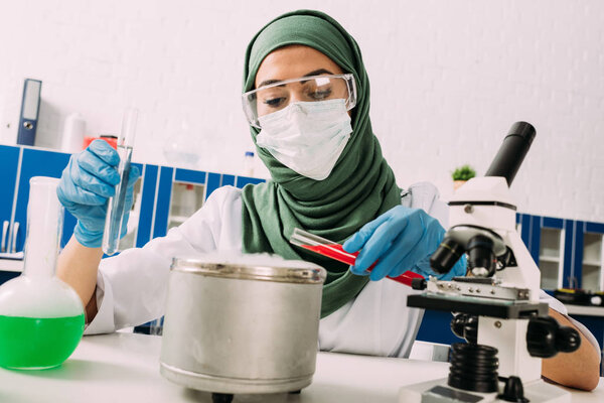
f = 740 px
How wide is the blue latex glove seen at (399, 245), so I know how far to open the claw? Use mm. No need to be exact. Digits only. -> 101
What size is the test tube with red liquid seen at (339, 253) along its longest edge? Use mm. No need to be exact. Digits only. -> 192
Could you tell me how long the clear test tube seen at (122, 186) is in the real world? Use mm. No need to be exact. Digits only. -> 203
What gripper opening do I need for the test tube with red liquid seen at (339, 253)? Use mm. No need to be exact. Digits only. -> 20
